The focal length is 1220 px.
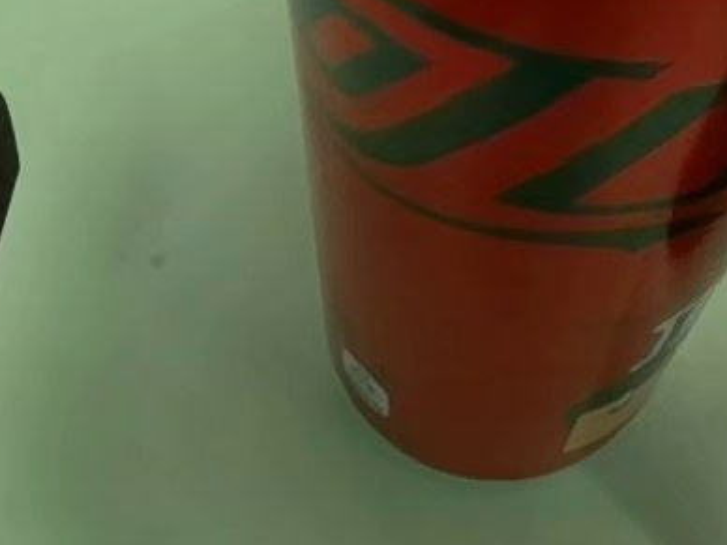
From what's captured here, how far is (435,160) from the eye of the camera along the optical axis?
0.109m

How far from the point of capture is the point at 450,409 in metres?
0.168

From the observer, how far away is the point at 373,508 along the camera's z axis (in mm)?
201

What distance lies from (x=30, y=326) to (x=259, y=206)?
0.045 metres

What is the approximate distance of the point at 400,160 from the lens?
11.3cm

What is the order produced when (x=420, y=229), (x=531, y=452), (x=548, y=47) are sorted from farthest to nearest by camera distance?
(x=531, y=452), (x=420, y=229), (x=548, y=47)

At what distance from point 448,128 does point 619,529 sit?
11.5 cm

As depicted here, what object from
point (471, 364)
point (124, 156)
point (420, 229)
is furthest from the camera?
point (124, 156)

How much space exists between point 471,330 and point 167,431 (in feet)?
0.266

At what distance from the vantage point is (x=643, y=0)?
0.084 metres

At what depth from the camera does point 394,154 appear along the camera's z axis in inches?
4.46

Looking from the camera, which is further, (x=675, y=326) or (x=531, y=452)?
(x=531, y=452)

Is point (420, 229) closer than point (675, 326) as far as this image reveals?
Yes

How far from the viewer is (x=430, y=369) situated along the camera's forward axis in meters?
0.157

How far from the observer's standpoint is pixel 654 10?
0.281 ft

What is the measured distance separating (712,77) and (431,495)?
0.121 meters

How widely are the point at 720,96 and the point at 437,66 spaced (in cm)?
2.3

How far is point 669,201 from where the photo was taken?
11.2 cm

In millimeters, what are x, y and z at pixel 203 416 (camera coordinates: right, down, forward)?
(-27, 24, 206)

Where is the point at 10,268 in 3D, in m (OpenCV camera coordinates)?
(-0.063, -0.001, 0.216)

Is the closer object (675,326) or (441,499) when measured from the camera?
(675,326)

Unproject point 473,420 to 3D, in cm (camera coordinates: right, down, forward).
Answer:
(1.5, 2.0, 17.1)

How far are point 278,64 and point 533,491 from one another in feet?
0.308
